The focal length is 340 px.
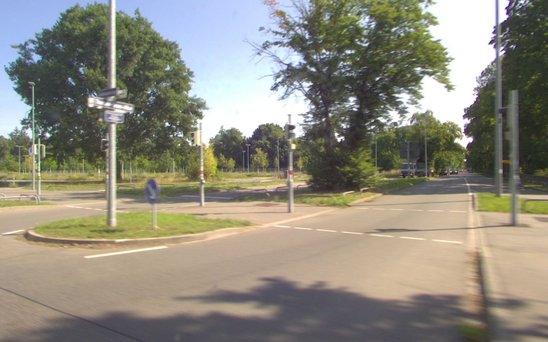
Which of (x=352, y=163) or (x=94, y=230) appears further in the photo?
(x=352, y=163)

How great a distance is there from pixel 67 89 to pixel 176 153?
15.5 meters

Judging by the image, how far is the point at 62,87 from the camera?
108 ft

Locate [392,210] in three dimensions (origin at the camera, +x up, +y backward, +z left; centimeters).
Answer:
(-146, -1325, -457)

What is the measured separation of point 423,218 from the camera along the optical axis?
11.0 meters

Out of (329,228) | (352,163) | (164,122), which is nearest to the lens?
(329,228)

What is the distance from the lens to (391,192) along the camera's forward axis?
2350 centimetres

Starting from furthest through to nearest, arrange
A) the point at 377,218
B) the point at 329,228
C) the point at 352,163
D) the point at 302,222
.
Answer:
the point at 352,163 → the point at 377,218 → the point at 302,222 → the point at 329,228

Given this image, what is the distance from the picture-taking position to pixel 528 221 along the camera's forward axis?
980 cm

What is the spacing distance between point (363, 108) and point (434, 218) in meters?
12.0

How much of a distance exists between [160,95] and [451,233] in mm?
35065

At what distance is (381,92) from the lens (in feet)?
68.4

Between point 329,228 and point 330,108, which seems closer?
point 329,228

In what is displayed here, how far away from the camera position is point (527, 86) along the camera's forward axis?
29182 mm

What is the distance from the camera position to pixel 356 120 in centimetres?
2149

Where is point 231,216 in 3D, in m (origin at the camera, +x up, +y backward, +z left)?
(-1.45, -11.15, 1.41)

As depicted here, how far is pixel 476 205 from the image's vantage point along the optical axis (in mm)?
13565

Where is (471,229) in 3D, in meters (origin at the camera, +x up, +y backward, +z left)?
(-1.46, -8.86, -5.06)

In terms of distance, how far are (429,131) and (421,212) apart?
69.2m

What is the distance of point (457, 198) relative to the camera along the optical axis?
58.4ft

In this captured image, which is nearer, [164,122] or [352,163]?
[352,163]

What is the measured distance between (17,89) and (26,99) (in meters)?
6.57

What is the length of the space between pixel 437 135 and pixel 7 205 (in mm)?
79693
